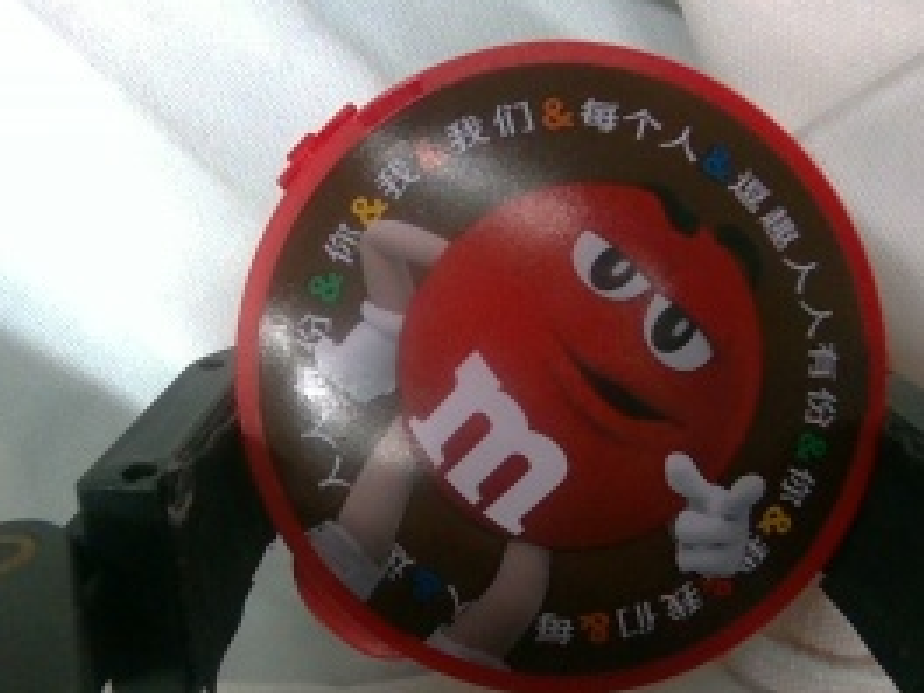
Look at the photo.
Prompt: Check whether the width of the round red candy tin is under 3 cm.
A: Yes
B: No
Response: B

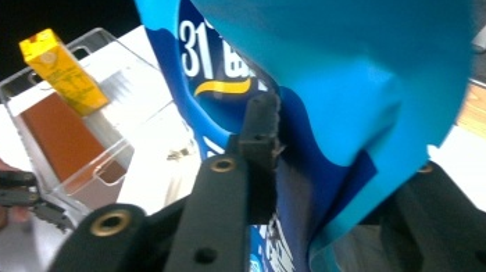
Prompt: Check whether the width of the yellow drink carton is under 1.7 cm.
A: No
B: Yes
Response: A

